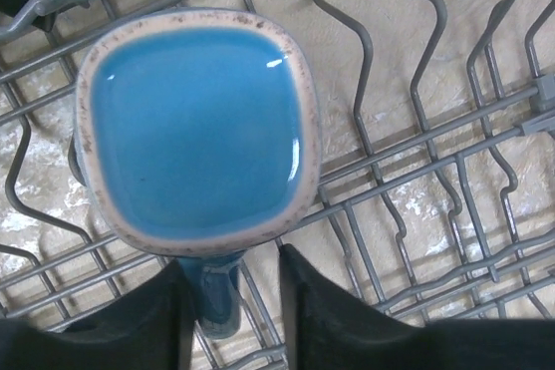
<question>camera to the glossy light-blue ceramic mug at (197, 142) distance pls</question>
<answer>The glossy light-blue ceramic mug at (197, 142) sits about 0.08 meters away.</answer>
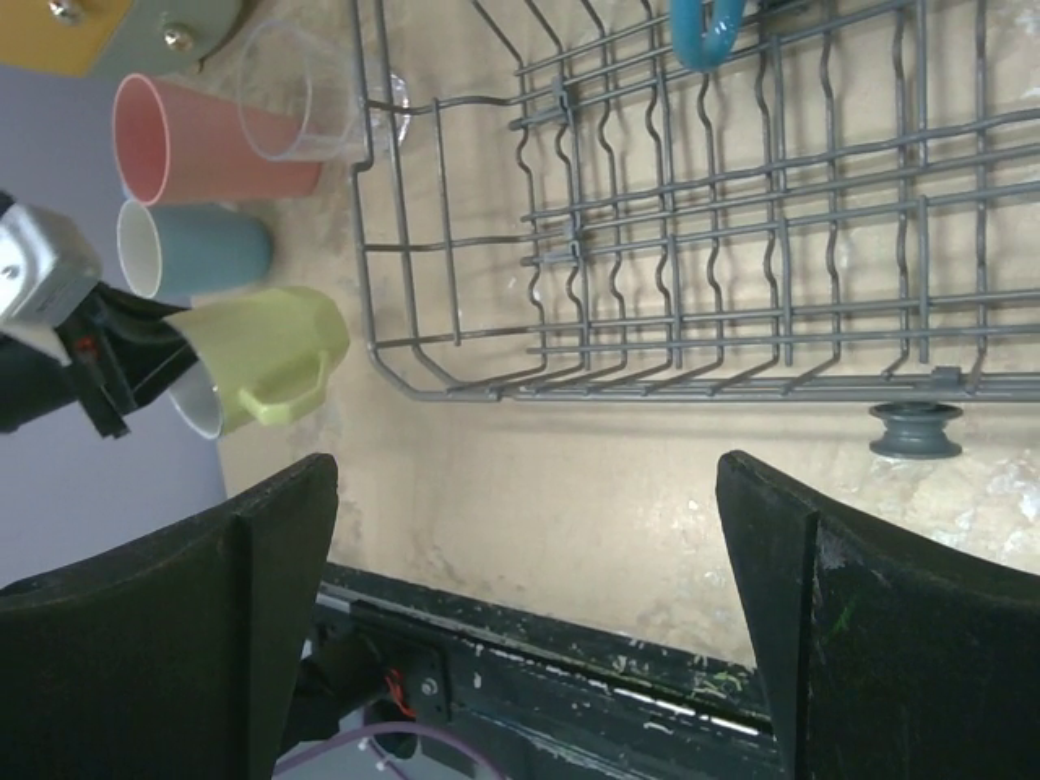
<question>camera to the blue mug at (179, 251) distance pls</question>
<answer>The blue mug at (179, 251) sits about 0.52 meters away.</answer>
